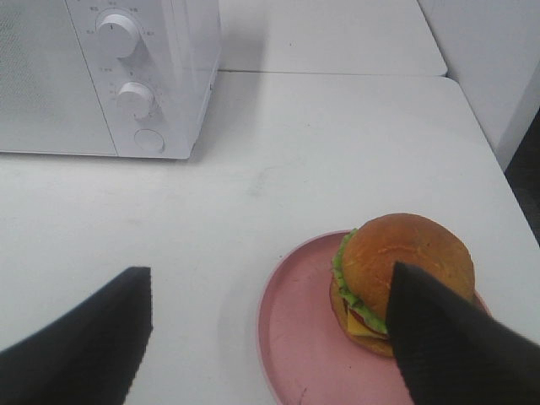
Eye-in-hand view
* **point (439, 29) distance to camera:** 78.3cm
* **3D distance between point (439, 29) and point (291, 352):** 66.3cm
* **nearer to lens (point (338, 345) / point (268, 156)):** point (338, 345)
* **point (291, 352) observed depth:** 37.8cm
* **depth reading for point (68, 223):** 48.8cm
* **point (213, 352) distance to camera:** 38.0cm
* **point (536, 300) depth value:** 41.7cm
